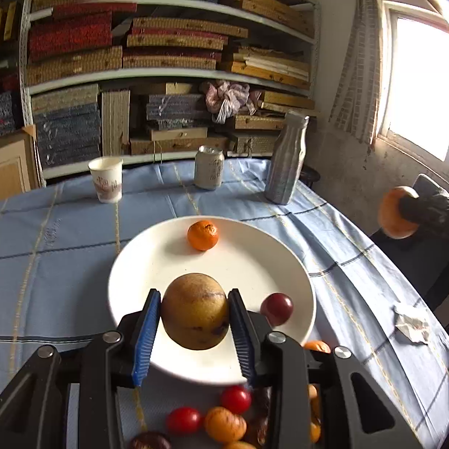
Is it wrong to say the metal bottle located at (x=288, y=153) isn't to the left of the paper cup? Format: JSON
=> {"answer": "no"}
If I drag the paper cup straight toward the metal bottle located at (x=288, y=153), which way does it move in the image, right or left? Format: JSON
=> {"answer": "right"}
